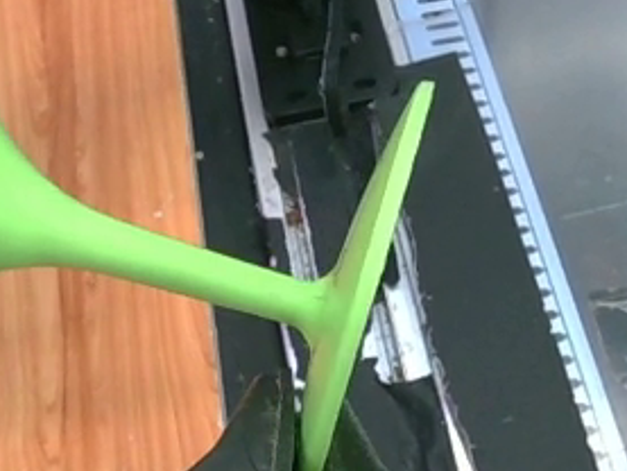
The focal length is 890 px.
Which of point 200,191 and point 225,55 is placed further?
point 225,55

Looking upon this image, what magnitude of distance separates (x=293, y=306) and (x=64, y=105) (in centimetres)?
36.9

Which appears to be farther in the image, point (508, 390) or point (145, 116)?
point (145, 116)

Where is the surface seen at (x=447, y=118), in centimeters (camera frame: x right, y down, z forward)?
(6.6, -5.7, 44.3)

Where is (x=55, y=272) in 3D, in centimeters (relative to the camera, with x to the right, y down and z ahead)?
(-12.2, 1.8, 41.7)

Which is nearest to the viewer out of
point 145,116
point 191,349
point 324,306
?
point 324,306

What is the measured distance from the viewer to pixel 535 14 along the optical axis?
0.476 meters

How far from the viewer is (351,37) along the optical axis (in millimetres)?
468

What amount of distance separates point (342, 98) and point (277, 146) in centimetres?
4.0

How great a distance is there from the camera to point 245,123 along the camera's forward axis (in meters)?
0.461

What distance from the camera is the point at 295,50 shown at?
46.5 cm

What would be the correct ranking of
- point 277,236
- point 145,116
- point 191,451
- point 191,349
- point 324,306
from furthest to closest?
point 145,116 → point 277,236 → point 191,349 → point 191,451 → point 324,306

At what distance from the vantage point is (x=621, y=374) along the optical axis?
14.56 inches

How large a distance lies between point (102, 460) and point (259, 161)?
164 millimetres

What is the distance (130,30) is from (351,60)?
0.417 ft

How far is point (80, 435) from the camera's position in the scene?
0.374 m

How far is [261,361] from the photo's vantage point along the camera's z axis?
1.285 feet

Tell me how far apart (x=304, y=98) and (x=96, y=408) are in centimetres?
18.4

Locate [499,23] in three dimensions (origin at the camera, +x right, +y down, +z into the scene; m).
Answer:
(0.098, -0.111, 0.475)

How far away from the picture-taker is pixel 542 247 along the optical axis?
1.326 feet

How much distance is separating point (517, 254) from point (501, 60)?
0.381 ft

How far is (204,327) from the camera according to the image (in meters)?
0.397

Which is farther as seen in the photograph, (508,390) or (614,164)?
(614,164)
